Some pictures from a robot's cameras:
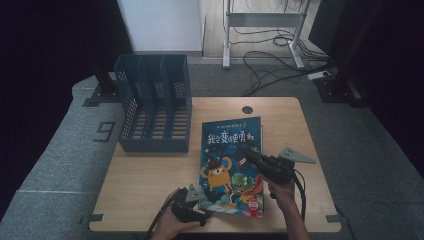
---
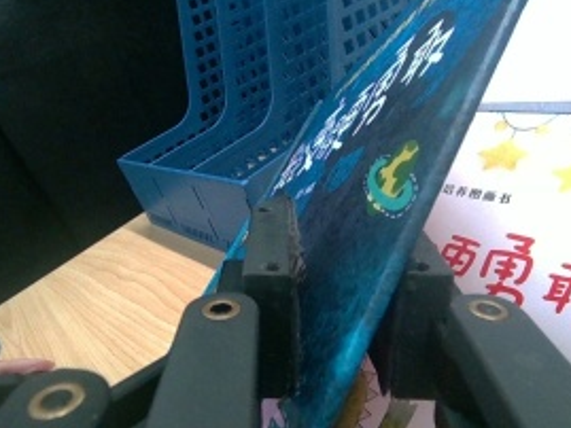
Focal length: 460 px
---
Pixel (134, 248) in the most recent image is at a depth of 21 inches.
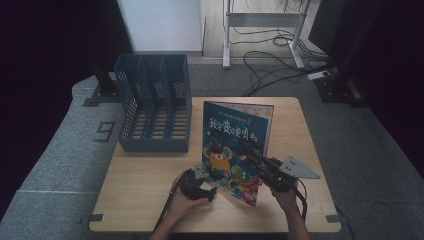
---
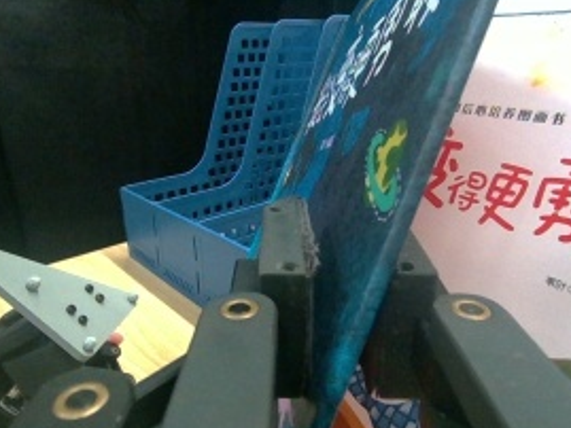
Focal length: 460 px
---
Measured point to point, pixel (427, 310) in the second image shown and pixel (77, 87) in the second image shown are 50 inches apart.
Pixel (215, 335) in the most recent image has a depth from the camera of 3 inches.
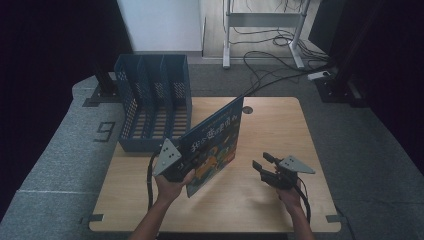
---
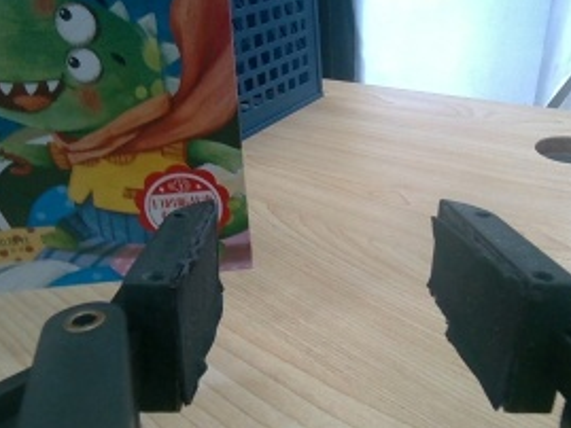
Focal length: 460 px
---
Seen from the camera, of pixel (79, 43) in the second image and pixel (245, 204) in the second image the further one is pixel (79, 43) in the second image.
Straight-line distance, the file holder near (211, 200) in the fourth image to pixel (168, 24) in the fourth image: 37 inches.
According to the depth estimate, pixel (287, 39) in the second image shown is 18 inches from the camera.
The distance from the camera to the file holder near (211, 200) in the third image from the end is 21 inches.
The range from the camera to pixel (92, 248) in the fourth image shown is 52 inches.
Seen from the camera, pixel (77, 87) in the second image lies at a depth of 46 inches.
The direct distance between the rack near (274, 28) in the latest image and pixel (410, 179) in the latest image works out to 8 inches.
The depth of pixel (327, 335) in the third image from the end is 3 inches.
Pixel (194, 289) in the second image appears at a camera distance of 16 inches.
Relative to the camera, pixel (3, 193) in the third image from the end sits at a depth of 44 inches.
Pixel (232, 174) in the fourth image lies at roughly 25 inches from the camera.
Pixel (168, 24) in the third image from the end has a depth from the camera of 50 inches.
